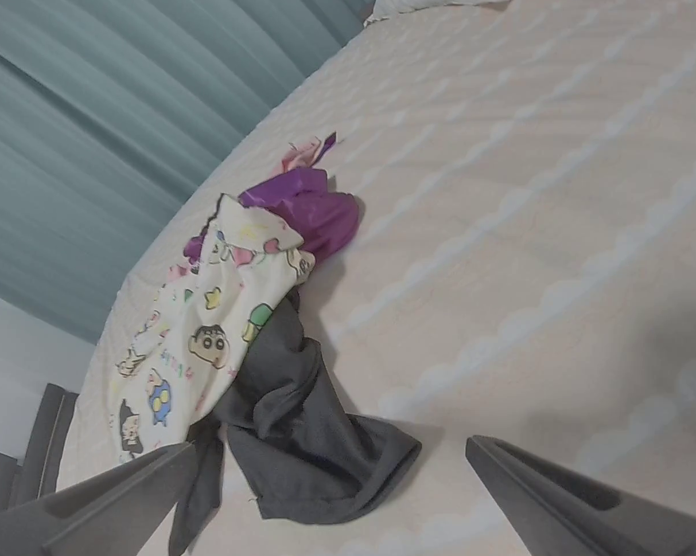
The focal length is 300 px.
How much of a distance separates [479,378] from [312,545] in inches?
5.85

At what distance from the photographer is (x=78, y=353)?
1.811 m

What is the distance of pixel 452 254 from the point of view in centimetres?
20.8

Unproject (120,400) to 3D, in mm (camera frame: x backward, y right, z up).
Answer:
(-260, -254, -135)

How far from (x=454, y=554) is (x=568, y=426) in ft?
0.272

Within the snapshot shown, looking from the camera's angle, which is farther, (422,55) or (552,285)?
(422,55)

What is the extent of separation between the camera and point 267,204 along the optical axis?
0.323m

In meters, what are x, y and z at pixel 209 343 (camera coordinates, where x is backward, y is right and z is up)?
(-0.241, -0.122, -0.057)

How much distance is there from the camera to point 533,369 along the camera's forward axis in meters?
0.138

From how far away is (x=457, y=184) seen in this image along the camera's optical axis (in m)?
0.238

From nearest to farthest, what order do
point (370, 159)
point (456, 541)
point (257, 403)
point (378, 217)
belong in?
point (456, 541) < point (257, 403) < point (378, 217) < point (370, 159)

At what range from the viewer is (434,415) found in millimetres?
156

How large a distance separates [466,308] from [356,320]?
3.32 inches

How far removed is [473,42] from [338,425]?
512 mm

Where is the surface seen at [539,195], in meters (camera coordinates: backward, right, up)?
(-0.186, 0.133, 0.059)

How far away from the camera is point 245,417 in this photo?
217 millimetres

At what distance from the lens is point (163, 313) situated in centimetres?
35.6

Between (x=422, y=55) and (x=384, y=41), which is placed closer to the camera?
(x=422, y=55)

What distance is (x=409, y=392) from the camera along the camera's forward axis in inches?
6.80

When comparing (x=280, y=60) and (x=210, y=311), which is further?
(x=280, y=60)

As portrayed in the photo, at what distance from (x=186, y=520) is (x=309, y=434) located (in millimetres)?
166

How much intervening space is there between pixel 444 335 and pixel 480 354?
0.026 m

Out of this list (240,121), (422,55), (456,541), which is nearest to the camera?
(456,541)
